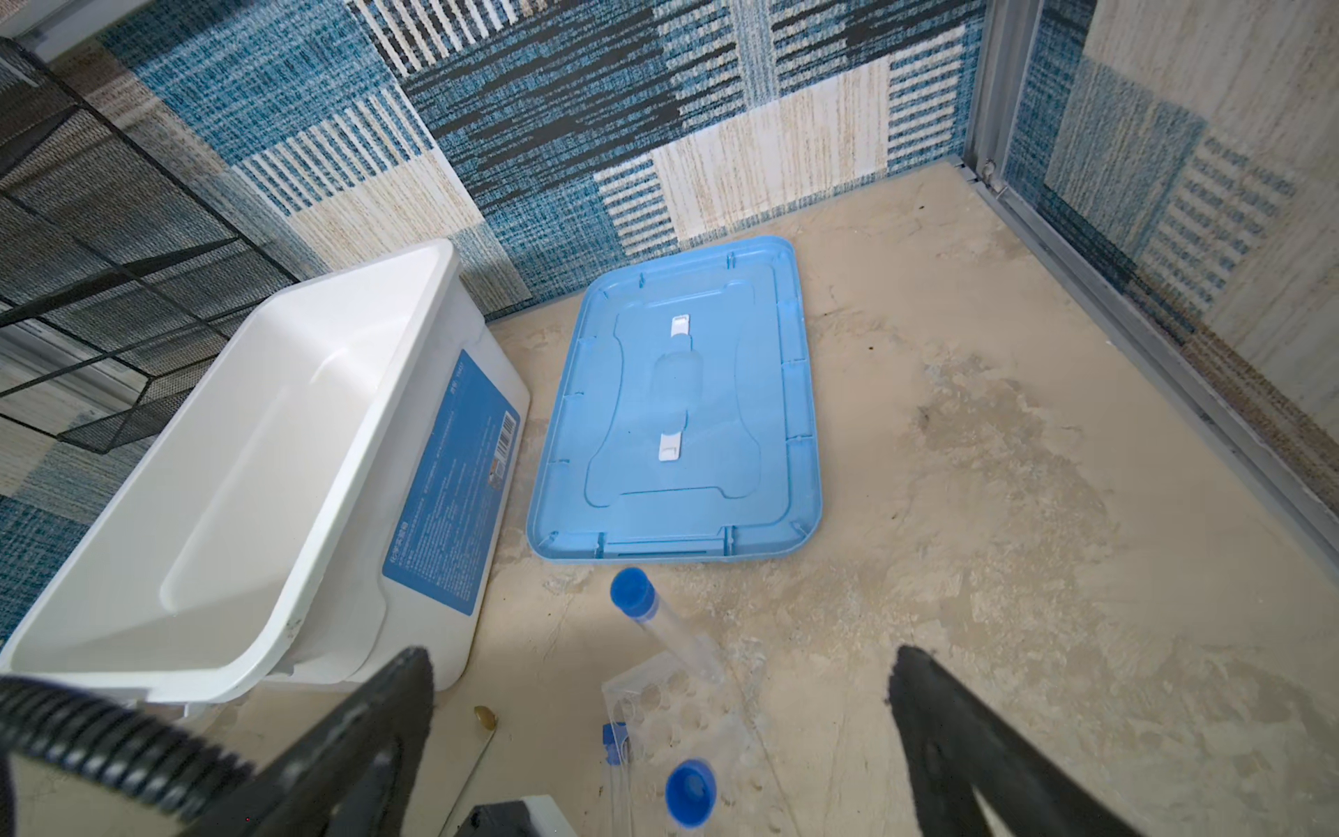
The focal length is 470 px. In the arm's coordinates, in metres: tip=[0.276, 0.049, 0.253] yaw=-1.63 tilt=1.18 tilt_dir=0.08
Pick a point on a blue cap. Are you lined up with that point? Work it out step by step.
Blue cap: pixel (690, 789)
Going straight down, the gripper lands at: (795, 773)
Error right in the image ≈ -0.017 m
Error up in the image ≈ -0.012 m
Image right, in the arm's axes = (cos(yaw), sin(yaw)) = (cos(-1.63), sin(-1.63)) = (-0.059, -0.998)
Image up, in the arm's axes = (-sin(yaw), cos(yaw)) = (0.998, -0.059)
Move = error right × image right + error up × image up = -0.017 × (-0.059, -0.998) + (-0.012) × (0.998, -0.059) = (-0.011, 0.018) m
Goal = tip + move = (0.276, 0.049) + (-0.011, 0.018) = (0.265, 0.067) m
Distance to move = √((-0.011)² + 0.018²) = 0.021 m
Lined up (within 0.02 m)? 0.021 ≥ 0.02, so no
